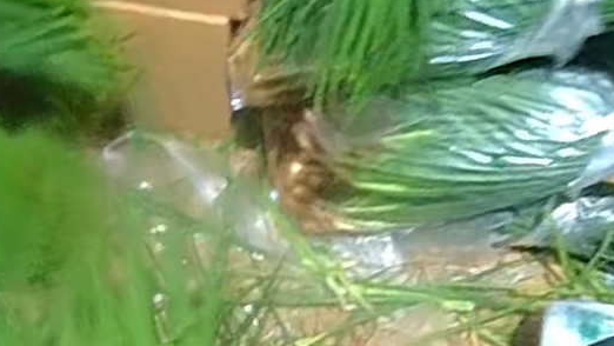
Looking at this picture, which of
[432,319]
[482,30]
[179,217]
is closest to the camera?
[482,30]

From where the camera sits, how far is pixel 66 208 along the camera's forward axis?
91.9 centimetres

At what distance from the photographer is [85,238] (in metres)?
0.931

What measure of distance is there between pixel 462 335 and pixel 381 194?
0.672ft

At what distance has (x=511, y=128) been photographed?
846mm

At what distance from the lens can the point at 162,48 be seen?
3.364 ft

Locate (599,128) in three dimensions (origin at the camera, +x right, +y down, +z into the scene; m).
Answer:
(0.307, -0.045, 0.823)

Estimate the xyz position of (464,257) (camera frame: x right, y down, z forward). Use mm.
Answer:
(204, 113, 993)

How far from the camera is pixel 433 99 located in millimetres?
865

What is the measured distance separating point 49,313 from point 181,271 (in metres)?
0.184

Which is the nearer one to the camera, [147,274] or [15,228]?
[15,228]

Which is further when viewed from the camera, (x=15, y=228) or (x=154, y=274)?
(x=154, y=274)

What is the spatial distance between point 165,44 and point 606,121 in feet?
1.853

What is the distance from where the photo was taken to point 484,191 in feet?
2.923

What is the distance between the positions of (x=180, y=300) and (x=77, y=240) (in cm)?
15.4

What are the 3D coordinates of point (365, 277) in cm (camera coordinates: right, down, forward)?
(7.3, 13.6, 95.9)

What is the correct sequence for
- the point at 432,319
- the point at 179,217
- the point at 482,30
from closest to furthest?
the point at 482,30, the point at 432,319, the point at 179,217

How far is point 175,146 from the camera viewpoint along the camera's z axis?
3.519 feet

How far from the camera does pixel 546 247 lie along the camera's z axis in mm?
978

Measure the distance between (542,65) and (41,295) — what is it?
25.25 inches

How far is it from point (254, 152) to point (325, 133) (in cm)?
17.4

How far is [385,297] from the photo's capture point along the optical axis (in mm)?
953
